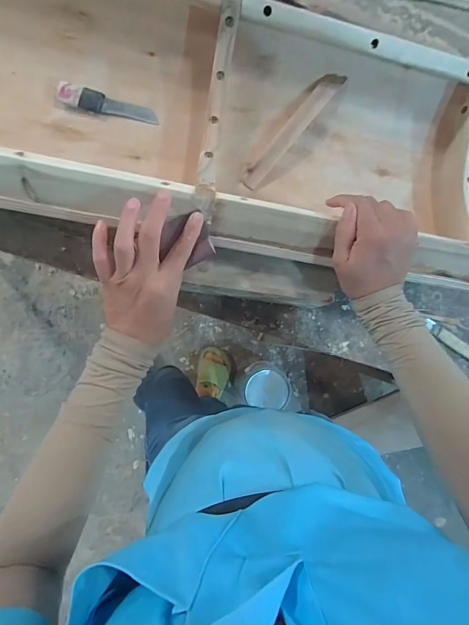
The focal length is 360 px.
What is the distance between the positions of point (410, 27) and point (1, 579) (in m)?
0.81

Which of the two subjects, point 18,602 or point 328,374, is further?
point 328,374

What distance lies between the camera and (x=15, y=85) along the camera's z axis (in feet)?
1.39

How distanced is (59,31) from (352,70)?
36.3 centimetres

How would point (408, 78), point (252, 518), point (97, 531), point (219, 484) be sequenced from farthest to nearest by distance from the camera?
point (97, 531) > point (408, 78) > point (219, 484) > point (252, 518)

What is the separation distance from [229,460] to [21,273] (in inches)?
44.19

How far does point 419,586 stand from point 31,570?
0.962ft

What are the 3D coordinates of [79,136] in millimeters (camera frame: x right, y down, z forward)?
(-181, -206, 423)

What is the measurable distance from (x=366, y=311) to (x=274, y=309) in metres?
0.13

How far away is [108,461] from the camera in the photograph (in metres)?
1.21

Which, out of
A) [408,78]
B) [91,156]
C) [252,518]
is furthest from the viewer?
[408,78]

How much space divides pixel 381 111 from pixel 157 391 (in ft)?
2.05

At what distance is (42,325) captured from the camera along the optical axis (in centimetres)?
120.1

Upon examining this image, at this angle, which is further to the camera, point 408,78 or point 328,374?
point 328,374

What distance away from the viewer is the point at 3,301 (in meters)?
1.19

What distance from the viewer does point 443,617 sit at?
0.18 metres

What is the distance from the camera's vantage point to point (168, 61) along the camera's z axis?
17.80 inches

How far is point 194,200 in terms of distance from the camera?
35.4cm

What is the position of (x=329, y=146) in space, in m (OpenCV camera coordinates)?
(0.129, -0.225, 0.493)

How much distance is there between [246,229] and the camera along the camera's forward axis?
0.38 metres

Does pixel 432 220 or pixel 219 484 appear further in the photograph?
pixel 432 220

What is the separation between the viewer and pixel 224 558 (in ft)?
0.71

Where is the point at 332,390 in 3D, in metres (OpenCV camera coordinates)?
(0.372, 0.297, 1.359)
